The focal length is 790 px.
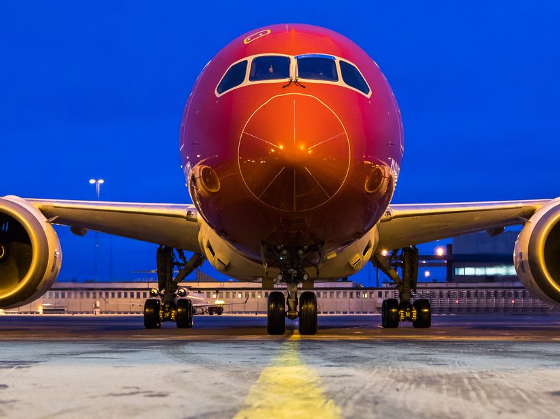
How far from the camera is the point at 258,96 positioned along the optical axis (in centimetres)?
914

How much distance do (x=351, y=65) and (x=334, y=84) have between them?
0.71 m

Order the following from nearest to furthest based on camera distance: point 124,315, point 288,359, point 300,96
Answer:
point 288,359 → point 300,96 → point 124,315

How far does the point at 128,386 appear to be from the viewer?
16.6 feet

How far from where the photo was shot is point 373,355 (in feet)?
25.5

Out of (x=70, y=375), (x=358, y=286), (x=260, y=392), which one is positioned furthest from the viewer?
(x=358, y=286)

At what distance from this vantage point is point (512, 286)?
61.6 m

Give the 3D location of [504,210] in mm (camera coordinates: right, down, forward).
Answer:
(4046, 18, 14250)

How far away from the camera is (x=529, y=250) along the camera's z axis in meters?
12.6

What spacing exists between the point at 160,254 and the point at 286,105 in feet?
29.6

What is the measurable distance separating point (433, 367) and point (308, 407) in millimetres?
2439

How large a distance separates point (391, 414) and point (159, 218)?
36.9 ft

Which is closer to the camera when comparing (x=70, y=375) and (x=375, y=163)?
(x=70, y=375)

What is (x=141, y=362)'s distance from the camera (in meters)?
6.93

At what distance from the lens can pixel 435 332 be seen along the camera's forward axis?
14.6m

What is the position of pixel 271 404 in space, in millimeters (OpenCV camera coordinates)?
(-47, 1044, 4249)

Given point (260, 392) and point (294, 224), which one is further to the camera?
point (294, 224)

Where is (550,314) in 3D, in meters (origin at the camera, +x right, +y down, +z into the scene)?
(16.14, 6.29, 47.09)

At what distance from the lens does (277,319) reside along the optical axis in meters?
12.2

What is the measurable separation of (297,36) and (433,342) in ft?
13.9

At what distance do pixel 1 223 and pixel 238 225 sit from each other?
5068 mm

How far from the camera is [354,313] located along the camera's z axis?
54.7 meters
